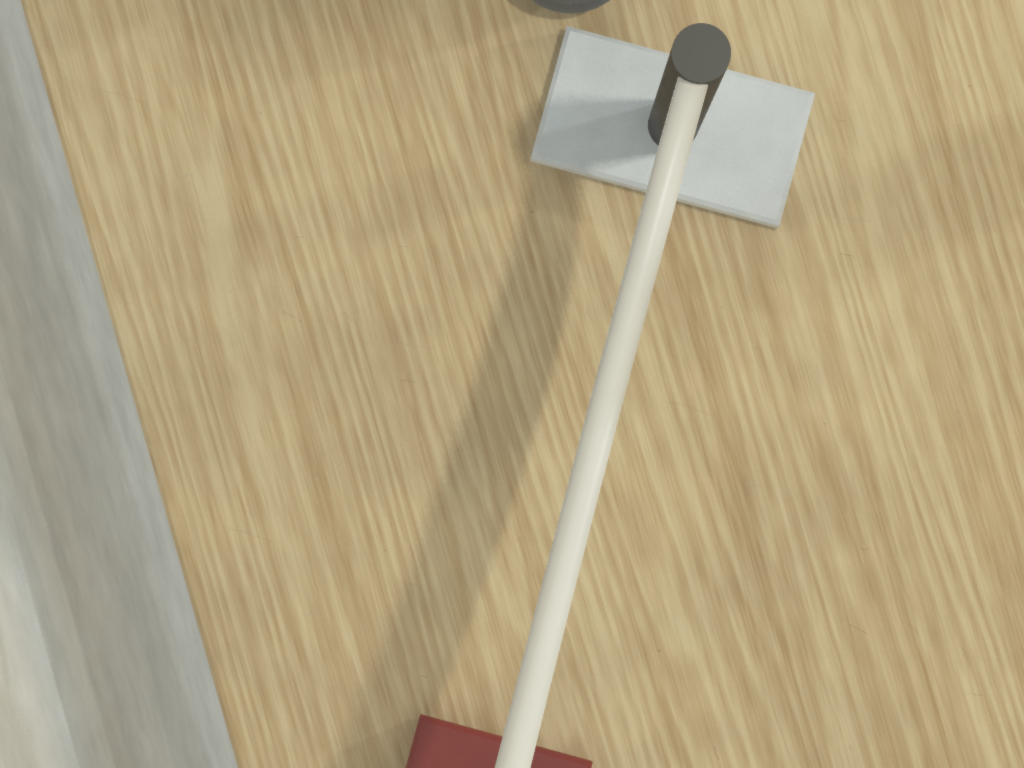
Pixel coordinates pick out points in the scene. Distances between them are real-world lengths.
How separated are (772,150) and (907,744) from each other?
0.264m

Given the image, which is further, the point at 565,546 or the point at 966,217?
the point at 966,217

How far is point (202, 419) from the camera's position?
57.44 inches

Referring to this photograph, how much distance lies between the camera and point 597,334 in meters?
1.461

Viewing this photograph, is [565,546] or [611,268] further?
[611,268]

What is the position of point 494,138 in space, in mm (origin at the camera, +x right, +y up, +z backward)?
(-8, 107, -1465)

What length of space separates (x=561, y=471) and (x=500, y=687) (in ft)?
0.320

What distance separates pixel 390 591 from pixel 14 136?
576mm

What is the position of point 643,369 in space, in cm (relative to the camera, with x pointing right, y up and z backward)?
(5.7, 0.6, -146.0)

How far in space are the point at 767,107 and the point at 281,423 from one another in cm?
25.2

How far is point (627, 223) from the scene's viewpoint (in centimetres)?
146.3

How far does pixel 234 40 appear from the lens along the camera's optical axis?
1.467 meters

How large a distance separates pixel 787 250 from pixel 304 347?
215 mm

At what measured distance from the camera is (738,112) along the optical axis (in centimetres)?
145.0

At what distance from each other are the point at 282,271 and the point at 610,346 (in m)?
0.272

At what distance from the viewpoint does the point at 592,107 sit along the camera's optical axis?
1450 mm

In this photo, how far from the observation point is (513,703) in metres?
1.138

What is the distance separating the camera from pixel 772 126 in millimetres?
1450

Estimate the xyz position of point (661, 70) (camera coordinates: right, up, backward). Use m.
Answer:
(0.065, 0.136, -1.451)

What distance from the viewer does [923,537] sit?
1457 mm
